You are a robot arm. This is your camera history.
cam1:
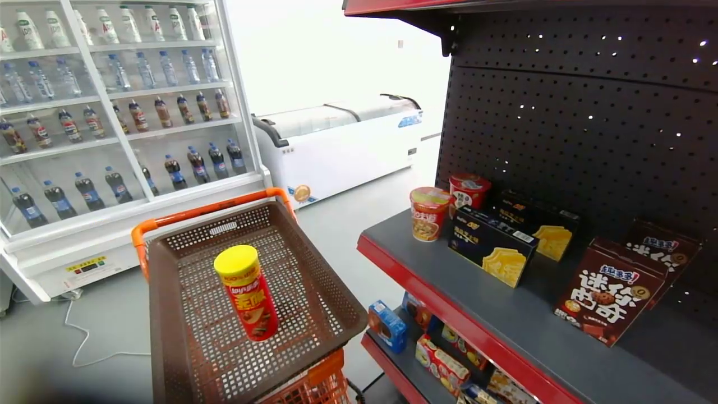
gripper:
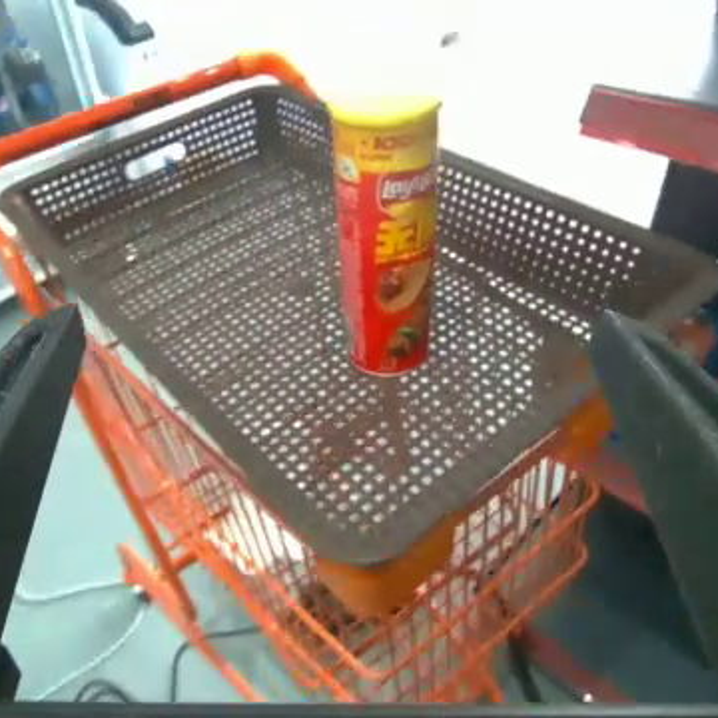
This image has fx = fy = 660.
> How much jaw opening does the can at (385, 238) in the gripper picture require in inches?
About 2.5 inches
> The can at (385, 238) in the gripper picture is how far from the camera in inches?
About 16.5 inches
